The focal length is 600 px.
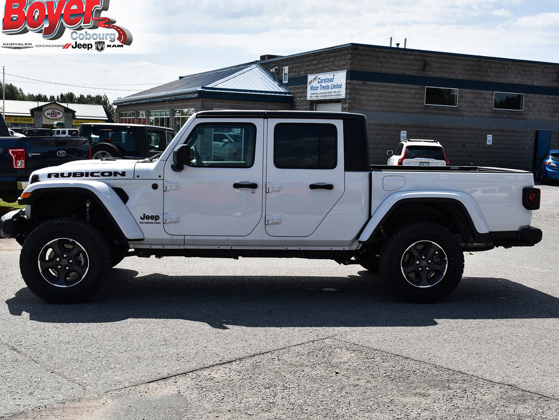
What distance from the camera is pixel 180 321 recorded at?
18.7 feet

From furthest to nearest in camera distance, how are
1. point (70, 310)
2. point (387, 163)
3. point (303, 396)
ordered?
point (387, 163)
point (70, 310)
point (303, 396)

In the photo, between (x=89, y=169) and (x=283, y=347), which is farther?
(x=89, y=169)

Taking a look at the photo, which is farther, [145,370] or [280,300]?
[280,300]

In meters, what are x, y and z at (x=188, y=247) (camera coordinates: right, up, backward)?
(-0.98, -0.40, -6.46)

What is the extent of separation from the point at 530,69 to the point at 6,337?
3128 cm

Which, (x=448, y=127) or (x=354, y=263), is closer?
(x=354, y=263)

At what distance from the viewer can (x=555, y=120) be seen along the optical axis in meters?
32.0

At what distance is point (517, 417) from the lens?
3.77 m

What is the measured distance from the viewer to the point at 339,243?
6527 mm

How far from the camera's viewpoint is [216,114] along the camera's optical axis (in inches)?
255

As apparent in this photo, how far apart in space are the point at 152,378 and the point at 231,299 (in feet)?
7.53

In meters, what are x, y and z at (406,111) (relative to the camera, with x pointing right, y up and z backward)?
(6.13, 4.76, -28.85)

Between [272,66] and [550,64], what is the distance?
48.9ft

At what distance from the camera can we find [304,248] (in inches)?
257

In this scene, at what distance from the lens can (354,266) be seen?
8687mm

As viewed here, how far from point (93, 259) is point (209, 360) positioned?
85.4 inches

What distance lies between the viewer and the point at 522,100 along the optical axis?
3115 centimetres

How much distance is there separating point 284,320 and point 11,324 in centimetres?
252

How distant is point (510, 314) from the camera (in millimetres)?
6197

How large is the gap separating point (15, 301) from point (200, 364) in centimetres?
275

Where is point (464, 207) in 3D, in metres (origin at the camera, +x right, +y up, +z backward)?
(1.99, 0.03, -6.46)

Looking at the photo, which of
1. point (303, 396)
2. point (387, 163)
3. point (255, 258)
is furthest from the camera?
point (387, 163)
